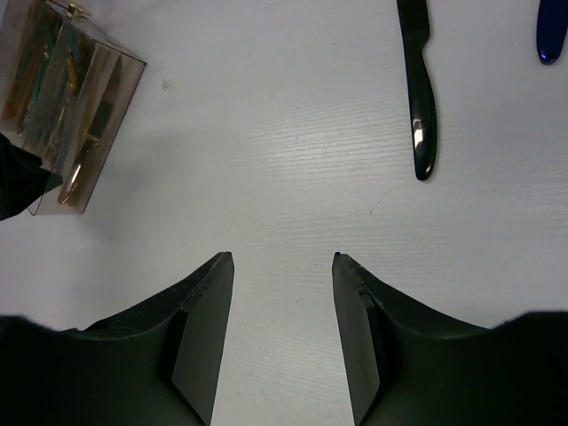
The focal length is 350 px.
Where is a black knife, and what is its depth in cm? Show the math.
Location: (417, 98)
Edges: (408, 90), (431, 88)
Span in pixels = √((431 − 408)² + (90 − 88)²) = 23 px
True span ≈ 1.6 cm
Depth = focal length × true span / span in pixels = 350 × 1.6 / 23 = 24.3 cm
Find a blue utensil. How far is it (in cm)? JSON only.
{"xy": [552, 30], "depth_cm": 20.6}
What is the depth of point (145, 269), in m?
0.40
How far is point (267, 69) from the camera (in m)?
0.32
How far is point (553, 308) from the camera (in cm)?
20.5
